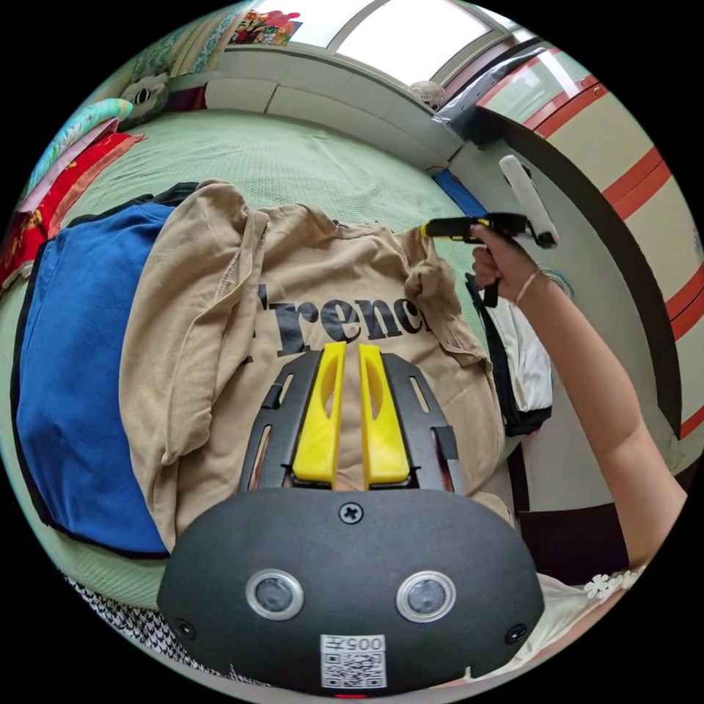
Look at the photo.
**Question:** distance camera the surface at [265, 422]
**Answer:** As far as I can tell, the surface at [265, 422] is 0.074 meters from the camera.

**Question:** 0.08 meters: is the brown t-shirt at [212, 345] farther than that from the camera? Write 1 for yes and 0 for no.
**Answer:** 1

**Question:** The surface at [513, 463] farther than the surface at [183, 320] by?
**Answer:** The additional distance from the camera to the surface at [513, 463], beyond the surface at [183, 320], is 1.002 meters.

